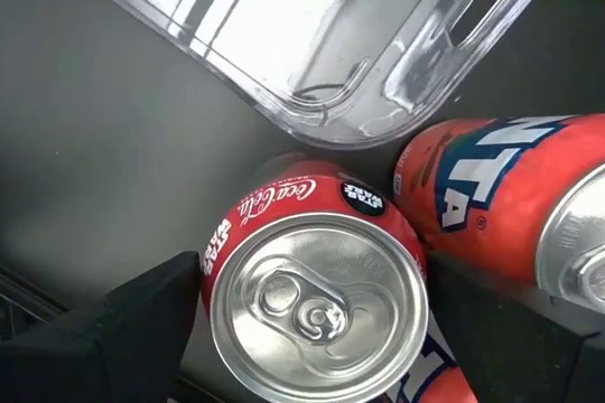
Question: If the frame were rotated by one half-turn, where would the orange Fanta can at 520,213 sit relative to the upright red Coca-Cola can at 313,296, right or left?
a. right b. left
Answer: b. left

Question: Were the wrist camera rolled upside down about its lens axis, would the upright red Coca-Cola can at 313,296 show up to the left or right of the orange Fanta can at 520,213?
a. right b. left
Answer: a. right

